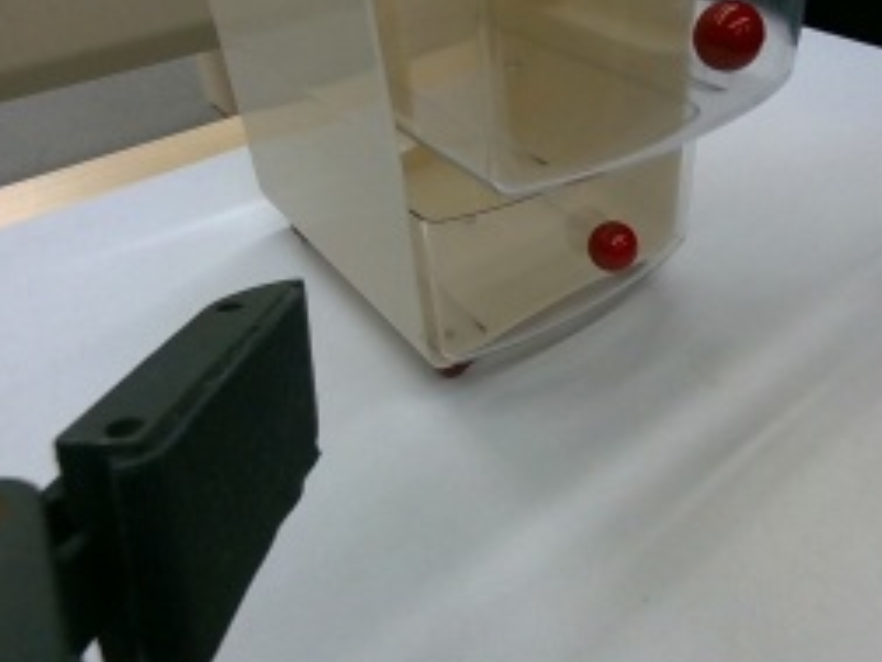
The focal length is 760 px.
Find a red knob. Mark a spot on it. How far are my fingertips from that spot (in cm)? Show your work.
Where the fingertips would meet: pixel (610, 317), depth ≈ 11.4 cm
Red knob: pixel (729, 36), depth ≈ 18.5 cm
Ahead = object depth - fingertip depth = 18.5 - 11.4 = 7.1 cm
Right of the fingertips ≈ 3.5 cm
Down from the fingertips ≈ -6.3 cm
Total distance = √(ahead² + right² + down²) = √(7.1² + 3.5² + (-6.3)²) = 10.1 cm
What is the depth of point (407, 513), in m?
0.24
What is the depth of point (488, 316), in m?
0.26
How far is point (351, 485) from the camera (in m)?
0.25
